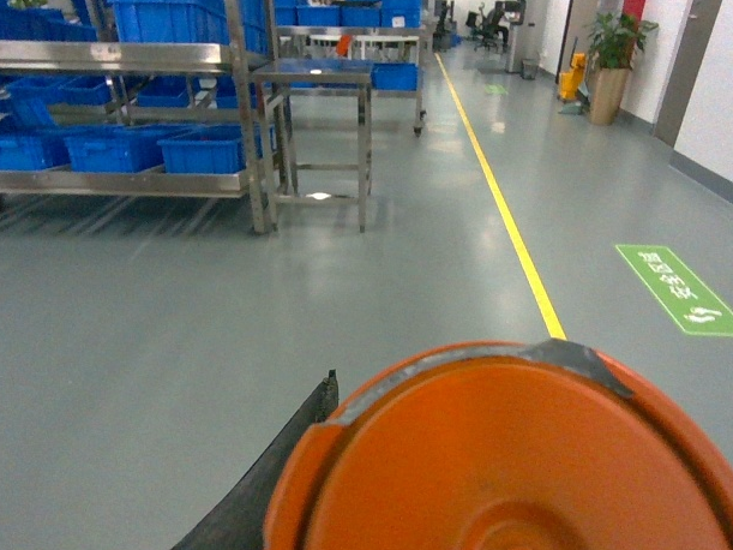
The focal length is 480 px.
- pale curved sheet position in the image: Not in view
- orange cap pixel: column 526, row 468
